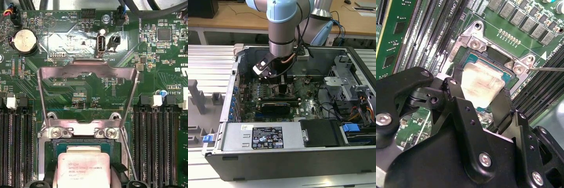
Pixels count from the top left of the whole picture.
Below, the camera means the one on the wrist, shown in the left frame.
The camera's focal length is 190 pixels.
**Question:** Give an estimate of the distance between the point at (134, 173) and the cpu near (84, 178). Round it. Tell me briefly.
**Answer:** About 4 cm apart.

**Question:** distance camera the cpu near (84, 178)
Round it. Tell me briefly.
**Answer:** Looks like 15 cm.

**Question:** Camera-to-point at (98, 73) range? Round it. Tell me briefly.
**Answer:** 17 cm.

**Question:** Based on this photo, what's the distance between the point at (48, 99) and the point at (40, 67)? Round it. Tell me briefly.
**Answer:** About 3 cm, straight-line.

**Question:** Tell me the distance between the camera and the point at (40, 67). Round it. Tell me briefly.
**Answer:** I'd estimate 16 cm.

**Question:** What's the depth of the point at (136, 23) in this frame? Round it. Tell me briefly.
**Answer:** The point at (136, 23) sits about 17 cm away.

